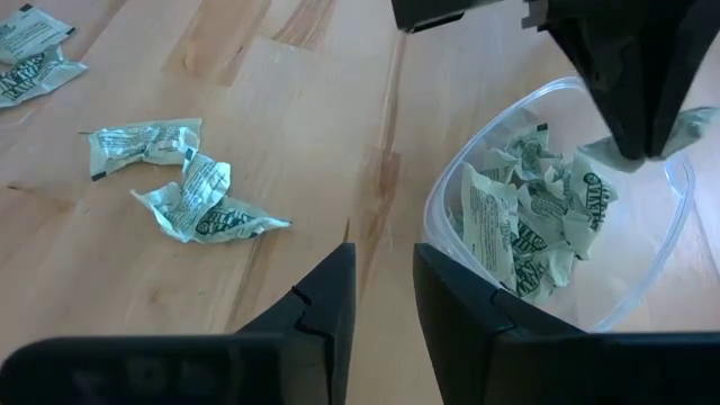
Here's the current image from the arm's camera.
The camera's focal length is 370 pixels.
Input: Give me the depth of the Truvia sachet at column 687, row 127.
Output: Roughly 15 cm from the viewpoint.
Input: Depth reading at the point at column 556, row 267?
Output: 17 cm or so.
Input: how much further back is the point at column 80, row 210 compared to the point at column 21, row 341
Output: 3 cm more distance.
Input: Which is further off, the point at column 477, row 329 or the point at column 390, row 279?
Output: That's the point at column 390, row 279.
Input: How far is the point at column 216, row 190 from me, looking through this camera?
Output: Maybe 18 cm.
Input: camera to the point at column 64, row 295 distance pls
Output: Roughly 16 cm from the viewpoint.
